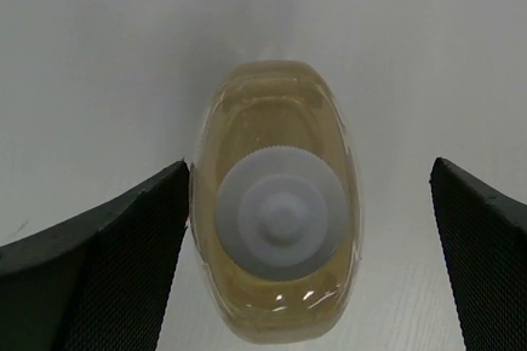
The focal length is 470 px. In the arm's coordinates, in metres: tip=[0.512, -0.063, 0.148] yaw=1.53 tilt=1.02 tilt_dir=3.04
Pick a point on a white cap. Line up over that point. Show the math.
White cap: at (282, 206)
Where the gripper would land: (309, 170)
Gap right in the picture ≈ -0.010 m
Gap up in the picture ≈ -0.008 m
Picture right, in the arm's axes = (cos(yaw), sin(yaw)) = (cos(1.53), sin(1.53)) = (0.041, 0.999)
Picture up, in the arm's axes = (-sin(yaw), cos(yaw)) = (-0.999, 0.041)
Move = gap right × picture right + gap up × picture up = -0.010 × (0.041, 0.999) + (-0.008) × (-0.999, 0.041) = (0.008, -0.010) m
Goal = tip + move = (0.512, -0.063) + (0.008, -0.010) = (0.520, -0.073) m
Distance to move = √(0.008² + (-0.010)²) = 0.013 m
Lined up before the move (within 0.02 m)? 0.013 < 0.02, so yes
